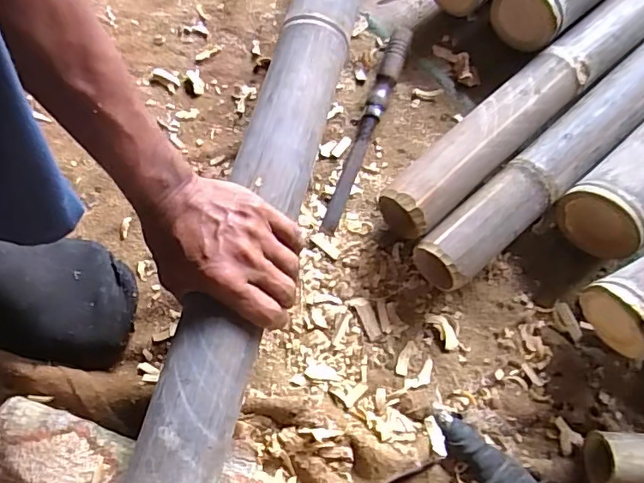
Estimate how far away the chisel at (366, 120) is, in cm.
55.9
